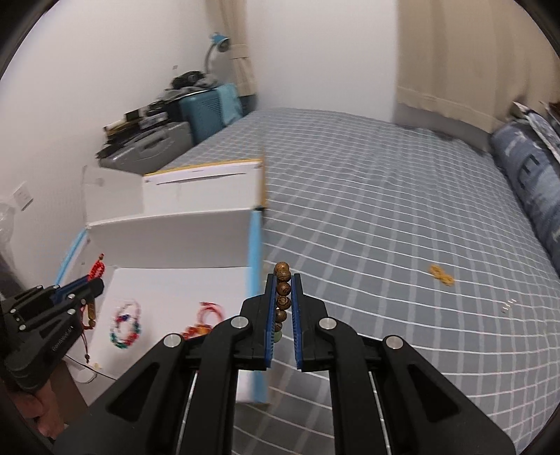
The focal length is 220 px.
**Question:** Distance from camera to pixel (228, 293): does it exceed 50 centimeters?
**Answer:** No.

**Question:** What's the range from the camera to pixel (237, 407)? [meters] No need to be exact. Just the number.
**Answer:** 0.19

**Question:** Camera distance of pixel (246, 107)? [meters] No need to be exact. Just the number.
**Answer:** 1.22

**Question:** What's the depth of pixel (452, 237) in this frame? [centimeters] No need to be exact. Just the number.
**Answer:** 40

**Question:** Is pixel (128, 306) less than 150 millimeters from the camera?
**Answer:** No.

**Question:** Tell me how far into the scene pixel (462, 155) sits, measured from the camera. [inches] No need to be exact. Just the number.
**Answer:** 28

